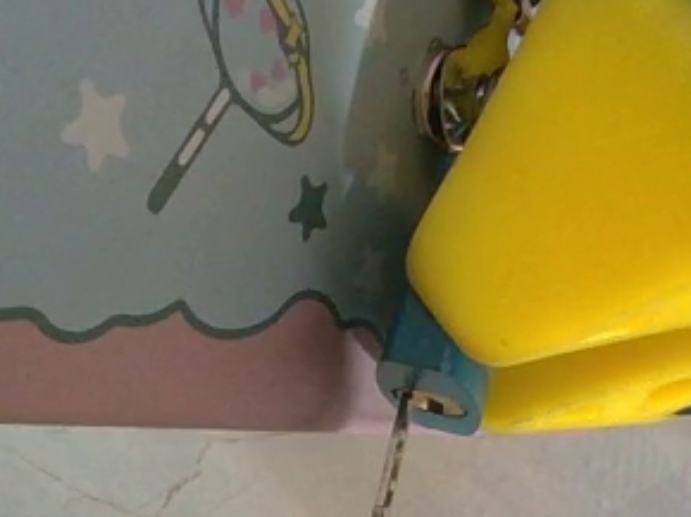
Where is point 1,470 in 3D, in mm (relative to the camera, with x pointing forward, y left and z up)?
(186, 69, -43)

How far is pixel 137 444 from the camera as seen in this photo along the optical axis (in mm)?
217

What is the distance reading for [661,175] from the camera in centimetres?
7.8

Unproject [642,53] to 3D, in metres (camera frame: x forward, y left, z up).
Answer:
(0.078, -0.025, 0.017)

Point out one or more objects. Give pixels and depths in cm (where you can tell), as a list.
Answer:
- padlock [432,389]: 9.6 cm
- key [384,501]

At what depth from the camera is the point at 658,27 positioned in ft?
0.254

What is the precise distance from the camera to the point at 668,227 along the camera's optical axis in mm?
78

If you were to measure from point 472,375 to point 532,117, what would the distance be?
0.090ft

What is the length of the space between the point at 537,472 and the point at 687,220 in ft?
0.938

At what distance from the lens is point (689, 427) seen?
50.4cm

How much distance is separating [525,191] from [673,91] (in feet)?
0.050

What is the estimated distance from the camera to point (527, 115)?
0.086 metres

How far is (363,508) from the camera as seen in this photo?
26.0 centimetres

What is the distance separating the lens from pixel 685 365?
96mm
